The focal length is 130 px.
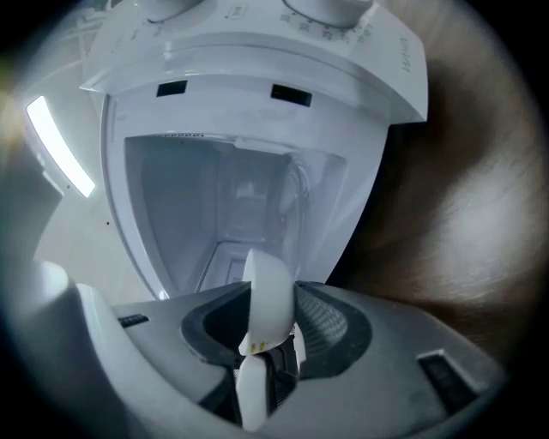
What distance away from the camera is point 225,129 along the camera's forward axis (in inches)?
2.70

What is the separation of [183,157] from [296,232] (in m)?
0.182

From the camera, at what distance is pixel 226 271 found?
1.046ft

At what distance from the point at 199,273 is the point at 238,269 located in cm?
11.2

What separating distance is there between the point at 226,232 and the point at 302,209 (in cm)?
31.1

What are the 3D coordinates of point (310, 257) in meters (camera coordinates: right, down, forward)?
(0.037, 0.042, 0.131)

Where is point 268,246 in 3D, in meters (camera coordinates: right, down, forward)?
(-0.026, 0.090, 0.400)

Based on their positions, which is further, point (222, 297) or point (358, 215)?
point (358, 215)

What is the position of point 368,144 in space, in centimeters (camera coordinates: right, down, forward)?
(6.7, -5.3, 7.4)

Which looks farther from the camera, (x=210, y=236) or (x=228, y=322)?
(x=210, y=236)

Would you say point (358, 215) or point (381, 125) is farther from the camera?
point (358, 215)

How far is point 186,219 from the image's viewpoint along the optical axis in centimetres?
18.9

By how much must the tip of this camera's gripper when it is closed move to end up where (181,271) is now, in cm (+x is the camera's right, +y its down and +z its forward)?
(-14.7, 3.4, 6.8)

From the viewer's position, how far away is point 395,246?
0.084 m

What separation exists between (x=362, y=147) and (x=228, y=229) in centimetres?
39.3

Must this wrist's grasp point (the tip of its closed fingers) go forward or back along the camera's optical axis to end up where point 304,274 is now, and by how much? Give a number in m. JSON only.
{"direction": "forward", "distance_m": 0.033}

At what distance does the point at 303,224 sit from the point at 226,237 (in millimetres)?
315

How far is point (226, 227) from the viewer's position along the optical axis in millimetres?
391

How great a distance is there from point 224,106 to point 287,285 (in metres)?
0.136

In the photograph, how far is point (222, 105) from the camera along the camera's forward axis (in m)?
0.060

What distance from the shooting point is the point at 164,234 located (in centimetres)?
13.0

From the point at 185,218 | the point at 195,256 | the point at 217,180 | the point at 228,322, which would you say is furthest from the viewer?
the point at 217,180

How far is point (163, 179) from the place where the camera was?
0.373ft

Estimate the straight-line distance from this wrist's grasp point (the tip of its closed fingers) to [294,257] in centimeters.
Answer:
6.6

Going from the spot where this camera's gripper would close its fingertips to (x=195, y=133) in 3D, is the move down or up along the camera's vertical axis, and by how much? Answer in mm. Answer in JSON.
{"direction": "up", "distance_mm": 111}

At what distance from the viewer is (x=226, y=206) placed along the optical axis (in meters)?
0.358

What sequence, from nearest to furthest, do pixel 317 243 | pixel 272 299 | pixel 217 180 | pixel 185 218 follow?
pixel 272 299 < pixel 317 243 < pixel 185 218 < pixel 217 180
